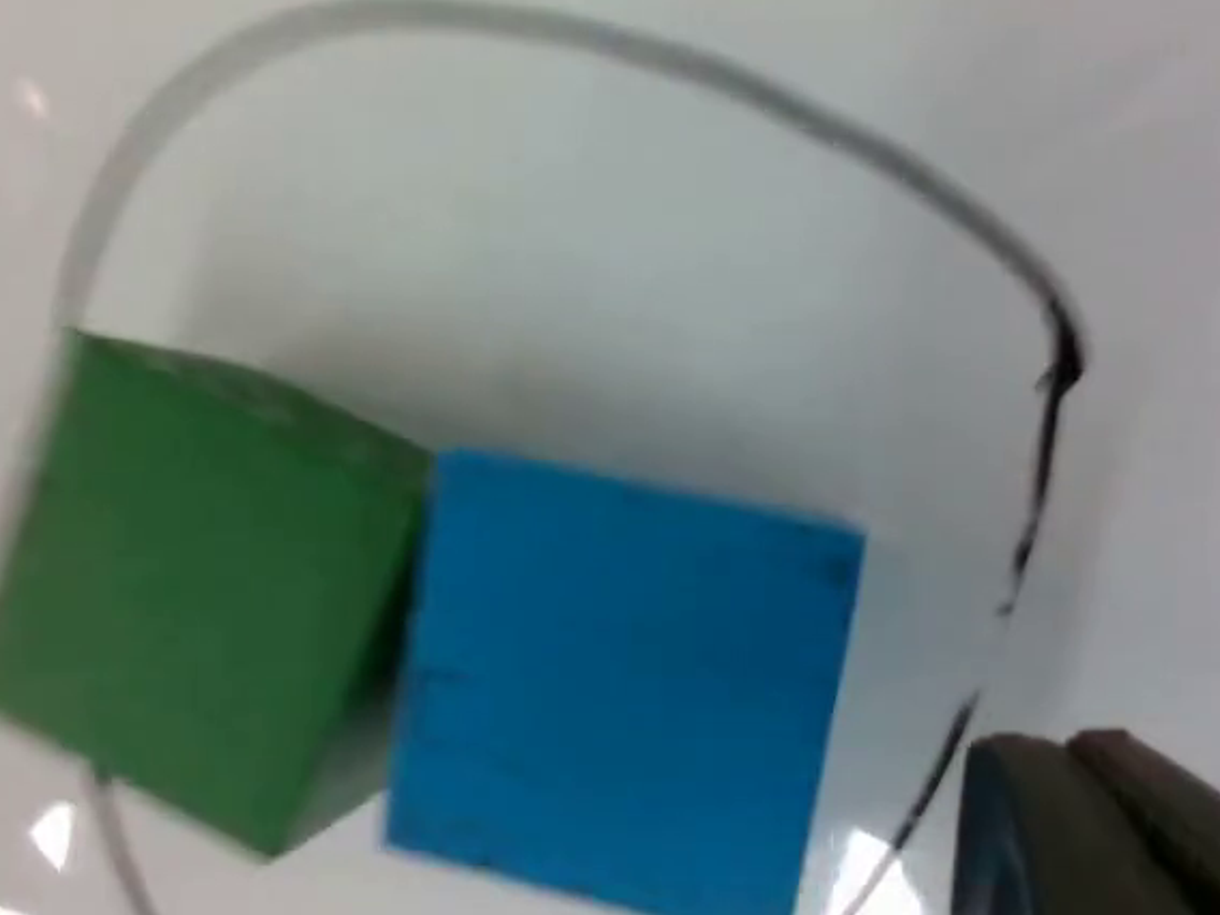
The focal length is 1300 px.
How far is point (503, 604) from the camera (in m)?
0.153
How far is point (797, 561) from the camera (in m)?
0.148
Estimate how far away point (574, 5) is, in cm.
20.0
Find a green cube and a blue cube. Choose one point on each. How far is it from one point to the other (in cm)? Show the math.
Green cube: at (196, 591), depth ≈ 16.1 cm
Blue cube: at (623, 684), depth ≈ 15.1 cm
Offset in the image plane ≈ 5.3 cm
Depth offset = 16.1 − 15.1 = 1.0 cm
Total distance = √(offset in the image plane² + depth offset²) = √(5.3² + 1.0²) = 5.4 cm
